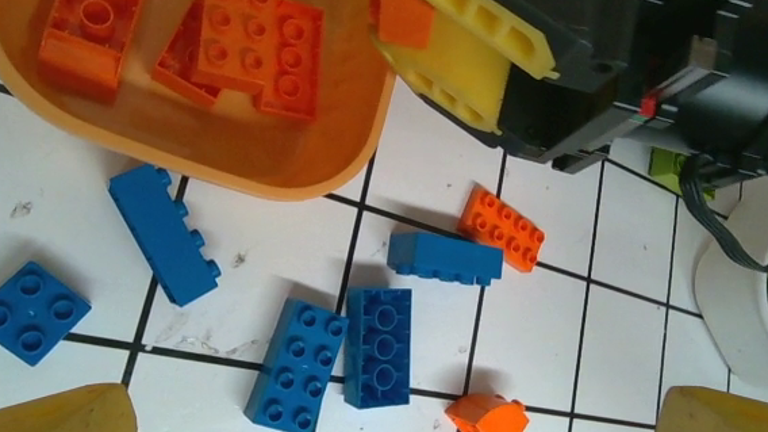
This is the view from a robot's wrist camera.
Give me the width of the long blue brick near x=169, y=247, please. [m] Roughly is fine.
0.02 m
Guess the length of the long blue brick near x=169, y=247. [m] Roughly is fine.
0.06 m
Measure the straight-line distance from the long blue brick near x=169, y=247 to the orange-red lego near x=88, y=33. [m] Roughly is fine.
0.10 m
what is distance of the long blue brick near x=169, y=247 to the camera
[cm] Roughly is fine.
24 cm
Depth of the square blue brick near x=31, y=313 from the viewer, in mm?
218 mm
